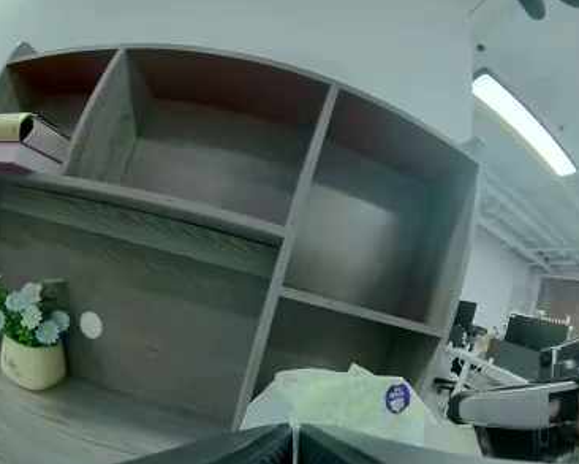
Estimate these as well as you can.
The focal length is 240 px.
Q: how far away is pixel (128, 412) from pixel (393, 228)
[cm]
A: Approximately 57.6 centimetres
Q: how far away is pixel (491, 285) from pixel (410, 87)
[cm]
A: Approximately 388.6 centimetres
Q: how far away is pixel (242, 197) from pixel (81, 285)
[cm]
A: Approximately 33.3 centimetres
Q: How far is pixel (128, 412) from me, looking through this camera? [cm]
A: Approximately 27.9 centimetres
